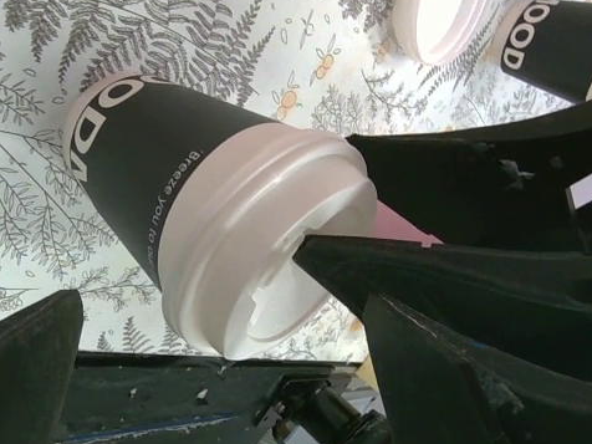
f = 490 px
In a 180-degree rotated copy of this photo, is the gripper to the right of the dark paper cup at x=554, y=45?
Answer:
yes
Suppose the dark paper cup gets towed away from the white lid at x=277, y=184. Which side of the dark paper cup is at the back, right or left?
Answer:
left
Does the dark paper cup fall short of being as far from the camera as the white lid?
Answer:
no
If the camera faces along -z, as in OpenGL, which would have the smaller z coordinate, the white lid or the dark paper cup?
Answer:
the dark paper cup
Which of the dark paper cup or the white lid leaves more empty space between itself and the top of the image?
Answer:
the white lid
